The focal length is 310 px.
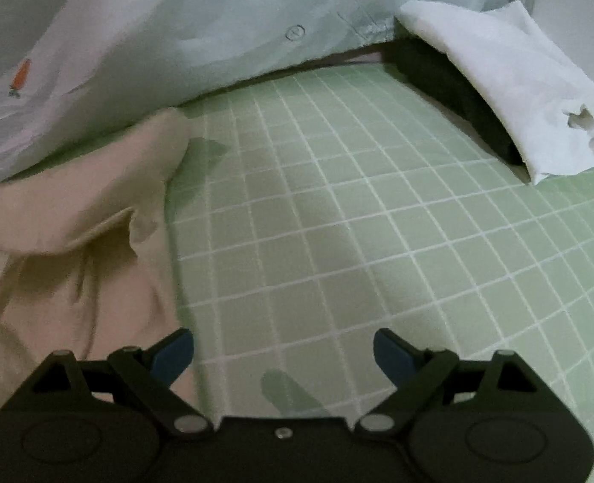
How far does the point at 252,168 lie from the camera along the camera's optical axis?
12.75 inches

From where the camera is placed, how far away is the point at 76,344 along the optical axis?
0.194 m

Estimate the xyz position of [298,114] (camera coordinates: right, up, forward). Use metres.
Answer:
(0.003, 0.167, 0.393)

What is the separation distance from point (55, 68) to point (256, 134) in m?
0.320

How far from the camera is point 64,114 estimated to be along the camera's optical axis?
1.140 ft

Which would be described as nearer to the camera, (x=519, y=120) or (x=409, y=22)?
(x=519, y=120)

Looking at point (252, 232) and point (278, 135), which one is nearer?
point (252, 232)

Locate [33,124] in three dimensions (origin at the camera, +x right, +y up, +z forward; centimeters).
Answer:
(-40.6, 18.4, 33.6)

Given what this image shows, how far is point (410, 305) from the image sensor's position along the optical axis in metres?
0.209

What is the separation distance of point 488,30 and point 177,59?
0.468m

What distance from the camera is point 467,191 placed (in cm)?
27.7

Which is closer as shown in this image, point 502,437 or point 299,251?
point 502,437

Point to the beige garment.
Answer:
[79,213]

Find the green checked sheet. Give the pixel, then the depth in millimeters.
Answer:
(364, 235), 254 millimeters

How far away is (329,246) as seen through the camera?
0.819 feet

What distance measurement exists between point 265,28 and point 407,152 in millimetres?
259

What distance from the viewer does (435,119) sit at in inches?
14.49

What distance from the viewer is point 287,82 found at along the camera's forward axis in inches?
18.45

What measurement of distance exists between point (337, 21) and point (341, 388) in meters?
0.468
